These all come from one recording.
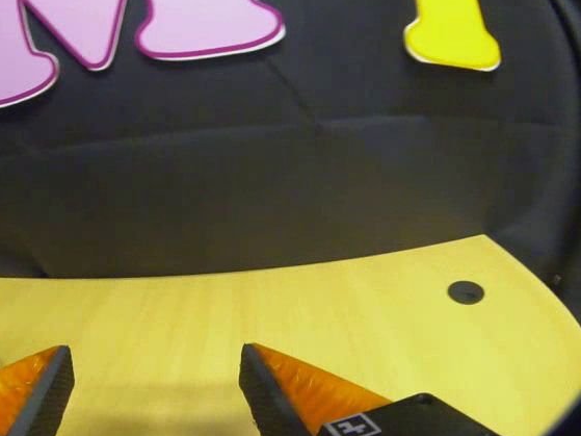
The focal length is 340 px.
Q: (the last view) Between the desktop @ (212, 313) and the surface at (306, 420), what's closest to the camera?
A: the surface at (306, 420)
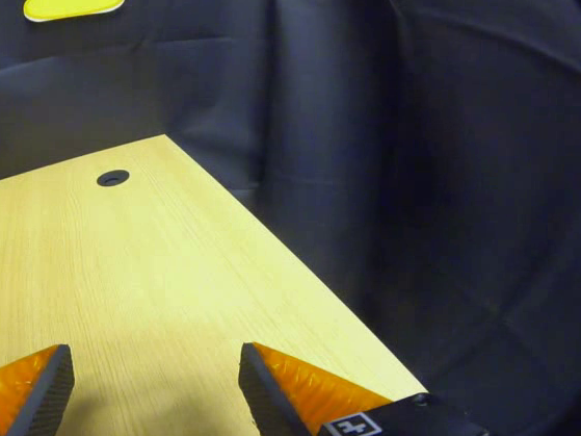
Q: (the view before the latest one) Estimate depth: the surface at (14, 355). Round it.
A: 27 cm
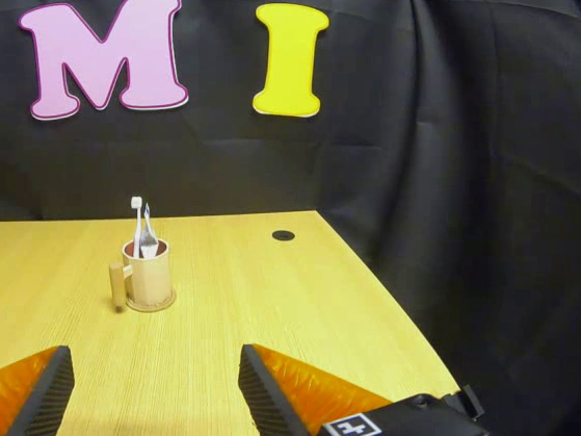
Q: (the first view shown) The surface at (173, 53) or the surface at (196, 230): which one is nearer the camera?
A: the surface at (173, 53)
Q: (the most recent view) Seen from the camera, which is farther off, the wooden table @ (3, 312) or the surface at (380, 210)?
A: the surface at (380, 210)
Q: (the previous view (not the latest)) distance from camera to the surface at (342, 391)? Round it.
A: 11 cm
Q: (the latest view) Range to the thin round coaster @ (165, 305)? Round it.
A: 50 cm
